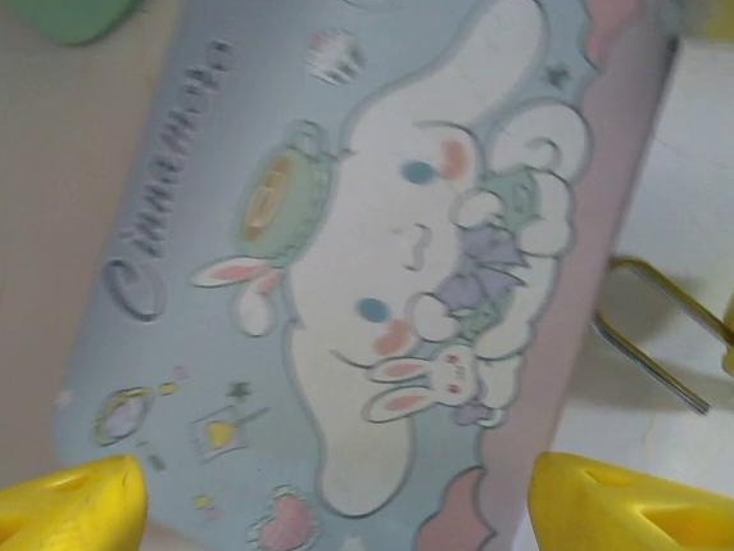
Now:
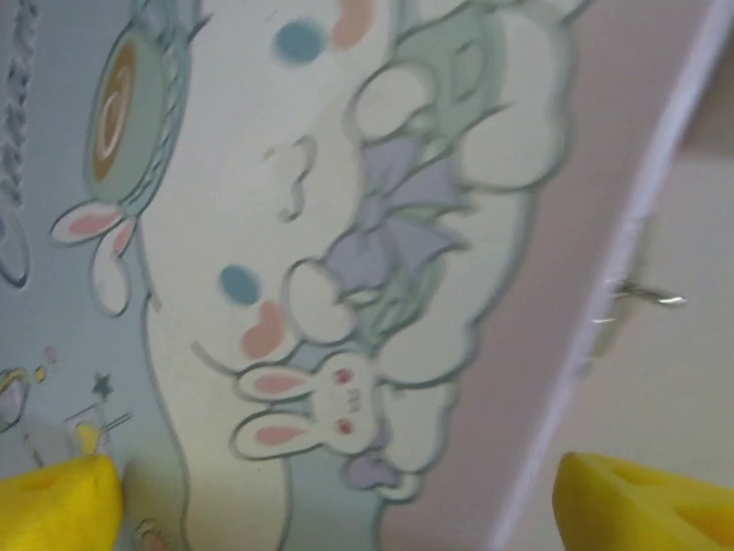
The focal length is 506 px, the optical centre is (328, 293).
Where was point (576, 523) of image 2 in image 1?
on the gripper
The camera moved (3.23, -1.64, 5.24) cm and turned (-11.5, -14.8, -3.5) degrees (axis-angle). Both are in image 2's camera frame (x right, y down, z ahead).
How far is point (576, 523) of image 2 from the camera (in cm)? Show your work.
In image 1: it moves with the camera, so can't triangulate
Depth ≈ 8.7 cm
